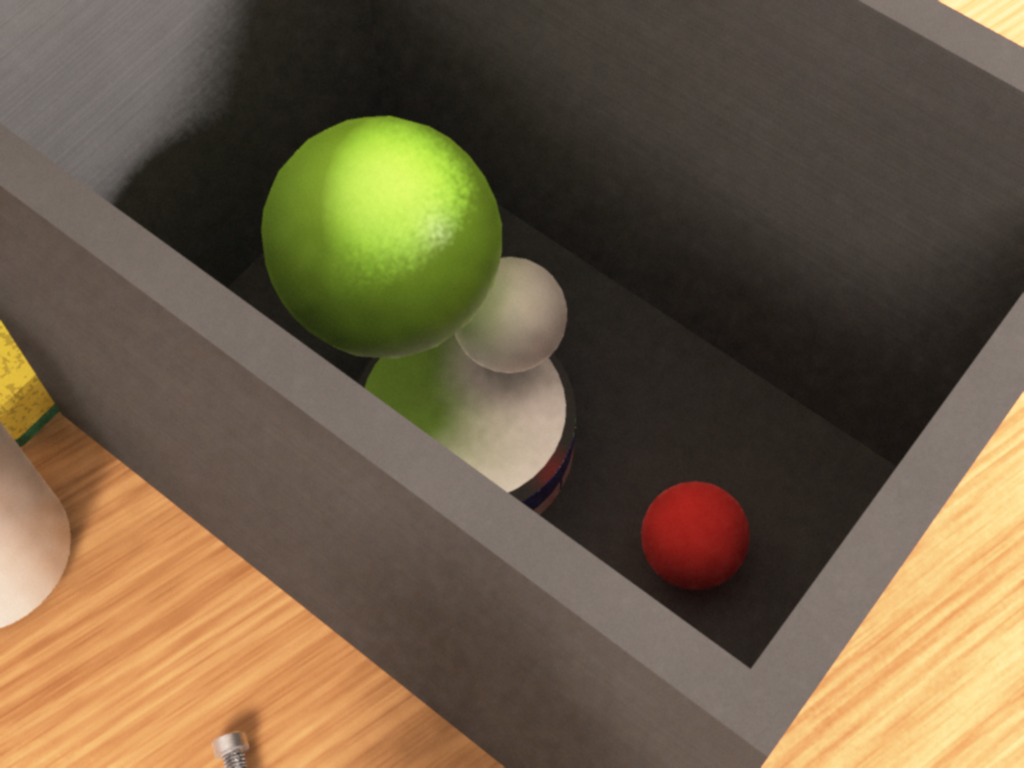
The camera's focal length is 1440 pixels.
What's the distance from my viewpoint to the ball at (x=695, y=535)?
Answer: 51.3 cm
How wide does the hand have to open to take the ball at (x=695, y=535)?
Answer: 3.9 cm
